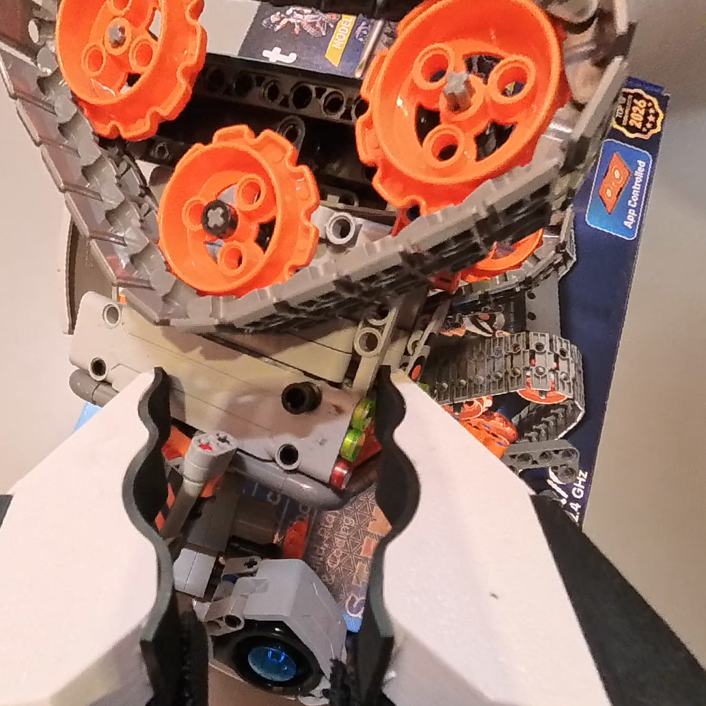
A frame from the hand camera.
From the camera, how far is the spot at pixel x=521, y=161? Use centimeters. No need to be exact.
about 11 centimeters

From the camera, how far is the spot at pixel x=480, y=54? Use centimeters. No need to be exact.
about 11 centimeters

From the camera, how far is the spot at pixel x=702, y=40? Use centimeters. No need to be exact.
about 45 centimeters

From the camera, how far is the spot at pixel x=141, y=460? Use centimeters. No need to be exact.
about 9 centimeters

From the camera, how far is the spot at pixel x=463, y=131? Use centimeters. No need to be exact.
about 11 centimeters

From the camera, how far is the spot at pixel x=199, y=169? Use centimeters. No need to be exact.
about 12 centimeters

